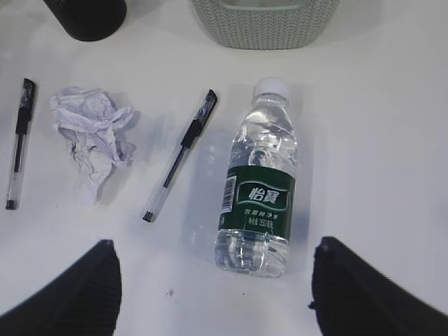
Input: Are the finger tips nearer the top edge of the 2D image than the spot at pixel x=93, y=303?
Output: Yes.
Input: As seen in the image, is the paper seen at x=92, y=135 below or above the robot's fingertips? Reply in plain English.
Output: In the image, the paper seen at x=92, y=135 is above the robot's fingertips.
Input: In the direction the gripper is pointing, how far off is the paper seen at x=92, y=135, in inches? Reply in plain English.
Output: The along-axis distance from the fingertips to the paper seen at x=92, y=135 works out to 9.3 inches.
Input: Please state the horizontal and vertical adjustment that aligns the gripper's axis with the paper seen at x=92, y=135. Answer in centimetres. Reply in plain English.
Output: The in-plane displacement from the gripper axis to the paper seen at x=92, y=135 amounts to 10.8 centimetres to the left and 4.2 centimetres down.
